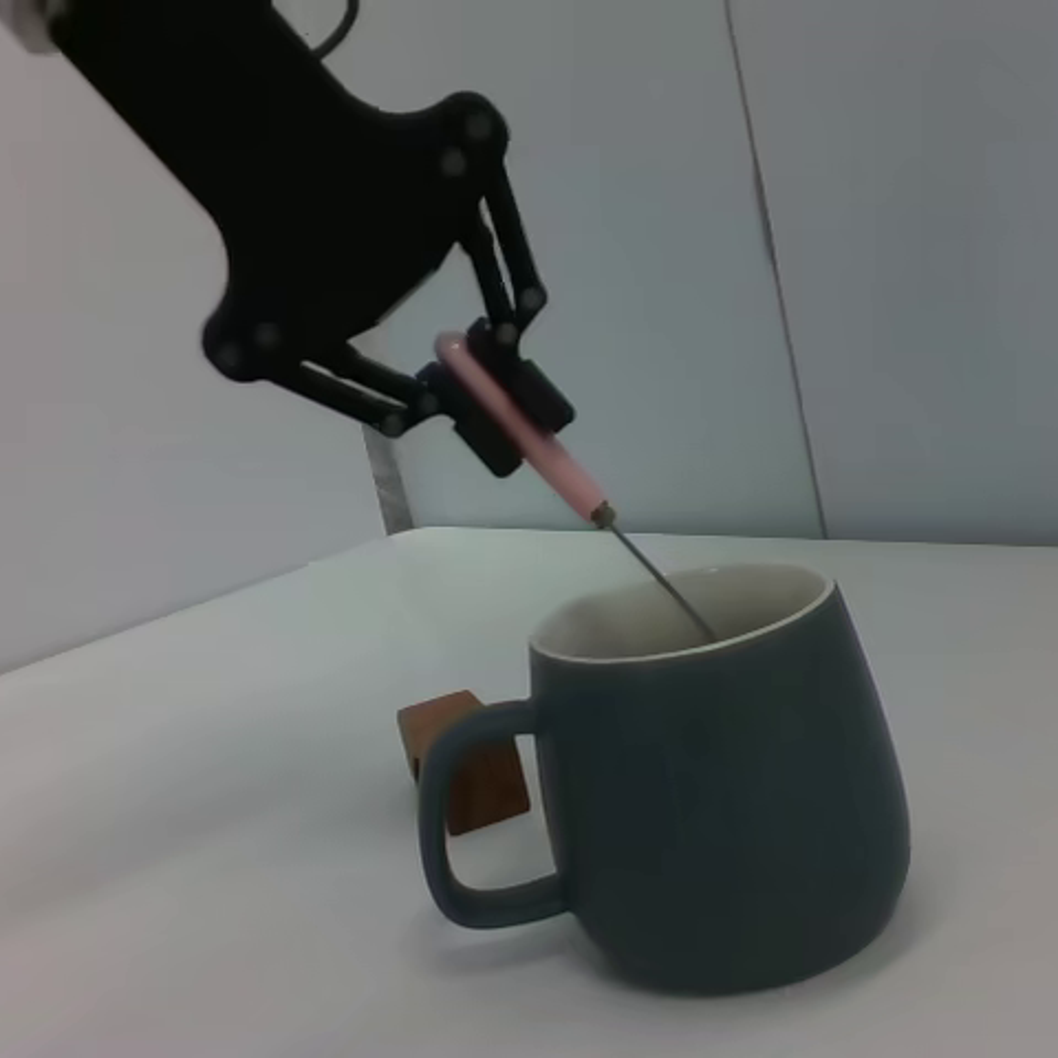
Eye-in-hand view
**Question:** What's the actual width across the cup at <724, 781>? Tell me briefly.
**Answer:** Something like 12.2 cm.

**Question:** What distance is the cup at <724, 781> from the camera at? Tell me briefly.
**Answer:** Close to 31.1 cm.

